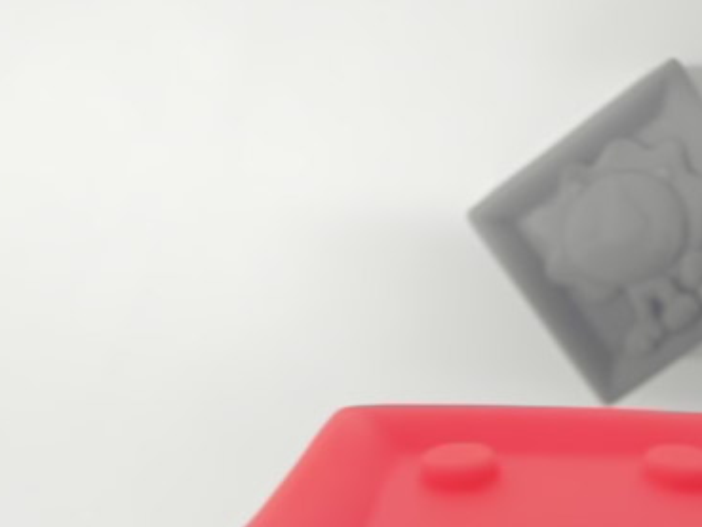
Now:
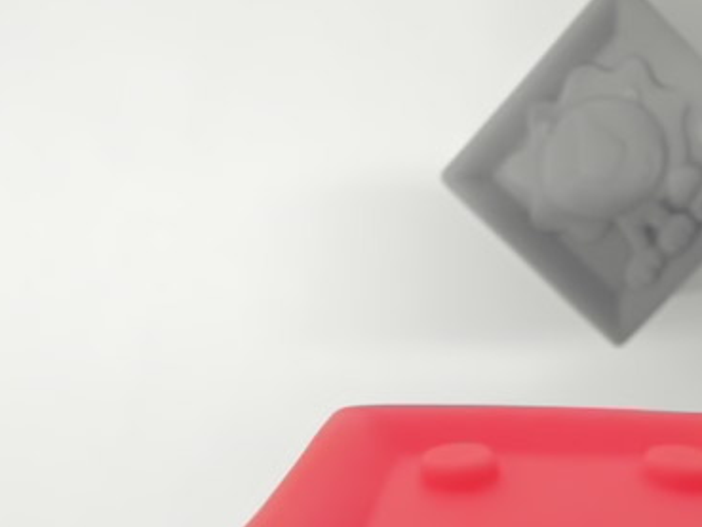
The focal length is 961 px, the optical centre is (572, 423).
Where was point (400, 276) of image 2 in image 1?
[402, 290]
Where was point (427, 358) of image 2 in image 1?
[412, 373]
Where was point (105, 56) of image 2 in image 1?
[151, 22]
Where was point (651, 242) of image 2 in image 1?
[656, 315]
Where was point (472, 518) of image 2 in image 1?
moved
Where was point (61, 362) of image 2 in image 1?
[46, 310]
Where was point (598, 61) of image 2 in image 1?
[638, 137]
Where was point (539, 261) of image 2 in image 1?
[546, 312]
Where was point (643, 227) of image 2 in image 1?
[651, 299]
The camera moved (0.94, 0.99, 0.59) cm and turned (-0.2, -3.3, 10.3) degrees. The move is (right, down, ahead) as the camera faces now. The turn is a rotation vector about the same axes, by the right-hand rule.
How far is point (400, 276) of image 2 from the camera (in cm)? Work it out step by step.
Match in image 1: (402, 290)
Lens distortion: small
Without the rotation = (402, 290) rotated by (0.2, 3.3, -10.3) degrees = (437, 315)
Shift in y = 315 − 276 = 39 px
Pixels from centre = 315 − 423 = -108 px
Depth = (focal length × move down − pixels from centre × move ahead) / shift = (961 × 0.99 − (-108) × 0.59) / 39 = (951.39 − (-63.72)) / 39 = 1015.11 / 39 = 26.0 cm
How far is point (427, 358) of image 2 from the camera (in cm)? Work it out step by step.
Match in image 1: (412, 373)
Lens distortion: small
Without the rotation = (412, 373) rotated by (0.2, 3.3, -10.3) degrees = (462, 394)
Shift in y = 394 − 358 = 36 px
Pixels from centre = 394 − 423 = -29 px
Depth = (focal length × move down − pixels from centre × move ahead) / shift = (961 × 0.99 − (-29) × 0.59) / 36 = (951.39 − (-17.11)) / 36 = 968.5 / 36 = 26.9 cm
